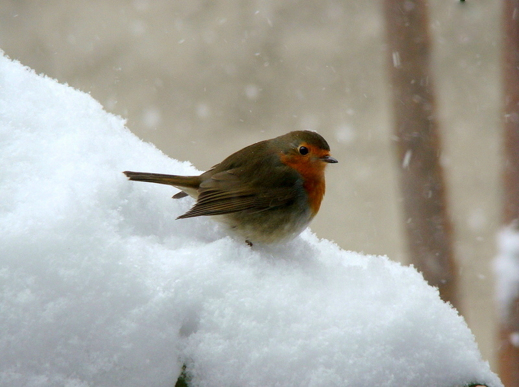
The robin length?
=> ~13.0 centimeters
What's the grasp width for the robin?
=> ~6.2 centimeters
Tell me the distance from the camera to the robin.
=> ~49.6 centimeters
